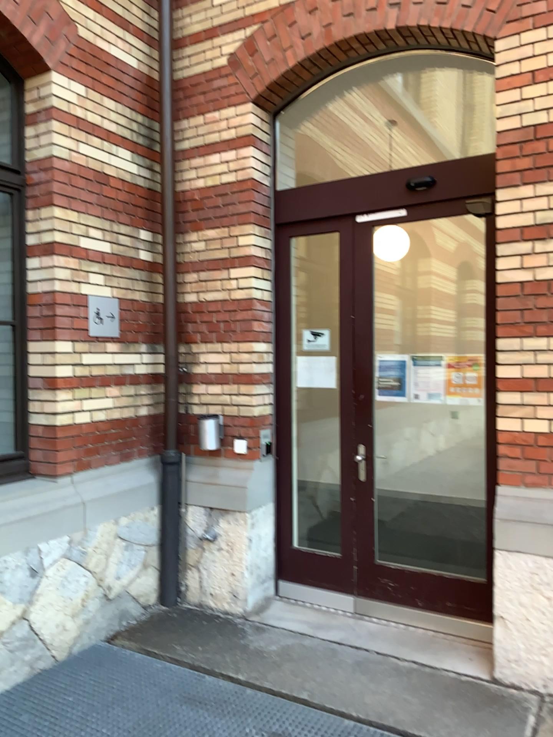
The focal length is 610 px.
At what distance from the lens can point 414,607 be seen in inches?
146

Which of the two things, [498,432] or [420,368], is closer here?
[498,432]

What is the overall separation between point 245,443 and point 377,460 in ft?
2.83

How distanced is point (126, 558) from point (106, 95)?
9.75 feet

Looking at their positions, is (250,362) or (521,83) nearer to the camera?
(521,83)

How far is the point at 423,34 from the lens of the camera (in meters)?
3.44

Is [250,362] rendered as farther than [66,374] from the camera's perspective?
Yes

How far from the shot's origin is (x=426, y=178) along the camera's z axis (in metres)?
3.64

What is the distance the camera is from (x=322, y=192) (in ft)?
13.2

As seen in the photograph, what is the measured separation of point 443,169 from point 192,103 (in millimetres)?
1769

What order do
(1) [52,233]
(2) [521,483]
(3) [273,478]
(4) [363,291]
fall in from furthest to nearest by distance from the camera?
(3) [273,478] → (4) [363,291] → (1) [52,233] → (2) [521,483]

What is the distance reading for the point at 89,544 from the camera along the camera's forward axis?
3.64 m

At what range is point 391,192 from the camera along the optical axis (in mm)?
3771

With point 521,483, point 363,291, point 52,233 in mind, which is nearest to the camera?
point 521,483

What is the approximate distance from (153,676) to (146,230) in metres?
2.78

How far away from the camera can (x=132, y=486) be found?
399 cm

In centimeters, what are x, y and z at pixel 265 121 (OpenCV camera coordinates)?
(-7, -161, 408)

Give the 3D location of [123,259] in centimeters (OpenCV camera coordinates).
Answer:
(-101, -67, 404)

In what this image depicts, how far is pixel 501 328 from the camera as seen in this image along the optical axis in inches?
125

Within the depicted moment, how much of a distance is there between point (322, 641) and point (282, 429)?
54.2 inches

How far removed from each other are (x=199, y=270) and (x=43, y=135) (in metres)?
1.24

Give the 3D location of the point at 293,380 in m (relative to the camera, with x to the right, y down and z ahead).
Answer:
(0.13, 0.13, 4.19)

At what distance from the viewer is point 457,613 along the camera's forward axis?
11.8 feet
